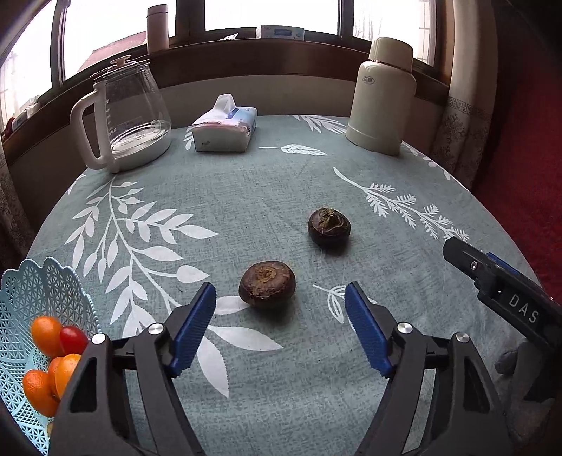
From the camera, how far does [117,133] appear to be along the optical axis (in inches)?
11.25

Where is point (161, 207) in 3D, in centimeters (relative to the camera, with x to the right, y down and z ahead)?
(-14.0, -2.7, 23.0)

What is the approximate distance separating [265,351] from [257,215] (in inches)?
5.42

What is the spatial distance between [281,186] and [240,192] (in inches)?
2.00

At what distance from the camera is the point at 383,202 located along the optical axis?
0.255 m

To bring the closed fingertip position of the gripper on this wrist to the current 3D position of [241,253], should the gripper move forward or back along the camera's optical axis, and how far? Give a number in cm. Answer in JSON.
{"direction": "forward", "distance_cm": 6.3}

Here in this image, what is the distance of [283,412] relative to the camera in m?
0.100

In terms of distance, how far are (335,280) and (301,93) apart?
590mm

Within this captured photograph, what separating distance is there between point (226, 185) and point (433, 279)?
26.2 cm

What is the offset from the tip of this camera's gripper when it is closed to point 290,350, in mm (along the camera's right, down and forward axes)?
(8, 49, 4)

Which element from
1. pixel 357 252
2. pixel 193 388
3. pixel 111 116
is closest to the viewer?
pixel 193 388

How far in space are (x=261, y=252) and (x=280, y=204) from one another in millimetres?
69

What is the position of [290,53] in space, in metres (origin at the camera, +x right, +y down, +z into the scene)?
(0.032, -0.498, 0.459)

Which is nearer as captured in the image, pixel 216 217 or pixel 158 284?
pixel 158 284

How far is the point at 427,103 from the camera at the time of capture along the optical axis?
64.4cm

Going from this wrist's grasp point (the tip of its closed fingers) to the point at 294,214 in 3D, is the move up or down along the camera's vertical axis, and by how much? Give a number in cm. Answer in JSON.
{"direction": "up", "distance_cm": 5.1}

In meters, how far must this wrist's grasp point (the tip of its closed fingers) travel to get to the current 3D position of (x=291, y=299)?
0.040

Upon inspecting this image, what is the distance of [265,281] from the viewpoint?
0.488ft

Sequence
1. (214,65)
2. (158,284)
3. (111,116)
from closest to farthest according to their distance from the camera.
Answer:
(158,284) → (111,116) → (214,65)

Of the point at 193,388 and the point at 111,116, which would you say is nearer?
the point at 193,388

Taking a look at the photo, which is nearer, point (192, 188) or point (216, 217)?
point (216, 217)

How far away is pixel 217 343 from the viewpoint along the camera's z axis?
5.29 inches

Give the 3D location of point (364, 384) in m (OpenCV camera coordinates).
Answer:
(0.059, 0.107, 0.113)

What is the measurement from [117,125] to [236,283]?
14.03 inches

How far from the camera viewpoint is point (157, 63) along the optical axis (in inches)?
15.02

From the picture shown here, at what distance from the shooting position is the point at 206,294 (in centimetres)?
10.5

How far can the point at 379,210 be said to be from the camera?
243mm
